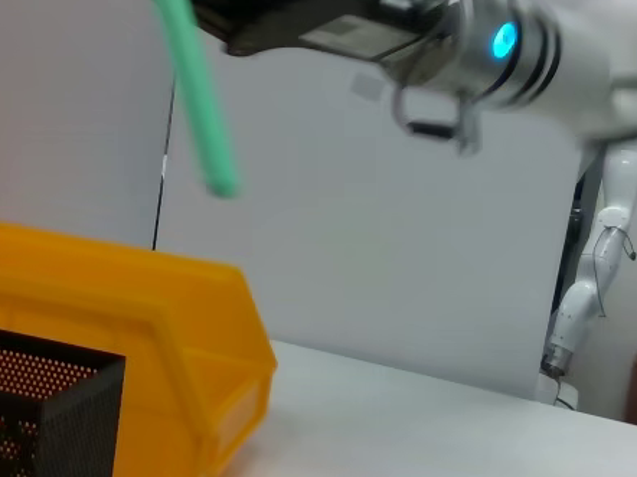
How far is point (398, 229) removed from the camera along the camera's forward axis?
2.760 ft

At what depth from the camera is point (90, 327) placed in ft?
1.470

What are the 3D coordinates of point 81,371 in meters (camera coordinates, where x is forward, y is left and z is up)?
(0.385, 0.105, -0.059)

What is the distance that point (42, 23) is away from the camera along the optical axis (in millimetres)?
660

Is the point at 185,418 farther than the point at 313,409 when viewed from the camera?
No

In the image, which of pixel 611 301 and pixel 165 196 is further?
pixel 611 301

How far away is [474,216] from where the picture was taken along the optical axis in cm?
82.3

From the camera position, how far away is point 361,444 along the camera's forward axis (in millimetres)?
624

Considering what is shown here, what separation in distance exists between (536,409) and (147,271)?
1.258ft

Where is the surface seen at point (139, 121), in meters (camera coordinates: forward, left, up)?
(0.829, 0.170, 0.111)

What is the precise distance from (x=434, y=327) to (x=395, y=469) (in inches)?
10.65

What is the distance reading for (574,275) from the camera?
90.96 inches

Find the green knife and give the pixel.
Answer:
(186, 58)

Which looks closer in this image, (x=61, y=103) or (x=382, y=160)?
(x=61, y=103)

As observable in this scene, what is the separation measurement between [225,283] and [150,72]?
1.117 feet

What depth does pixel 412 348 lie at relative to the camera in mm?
850

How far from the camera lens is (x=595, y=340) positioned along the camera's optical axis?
8.955 ft

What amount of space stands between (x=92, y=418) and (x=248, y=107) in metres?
0.551
